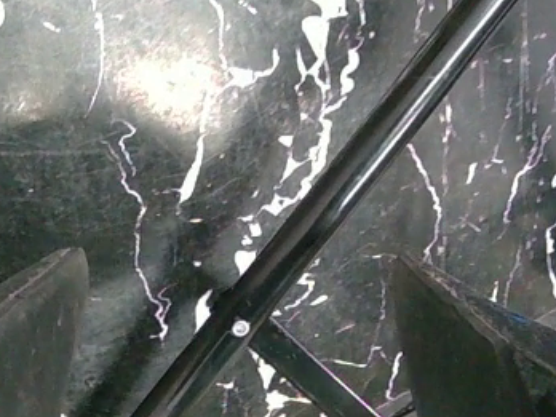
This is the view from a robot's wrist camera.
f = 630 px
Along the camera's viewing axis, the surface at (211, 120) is 176 millimeters out.
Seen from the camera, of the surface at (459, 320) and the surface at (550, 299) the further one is the surface at (550, 299).
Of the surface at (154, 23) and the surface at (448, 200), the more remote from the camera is the surface at (448, 200).
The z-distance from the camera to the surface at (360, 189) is 167 millimeters.
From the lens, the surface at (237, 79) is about 176 millimeters away.
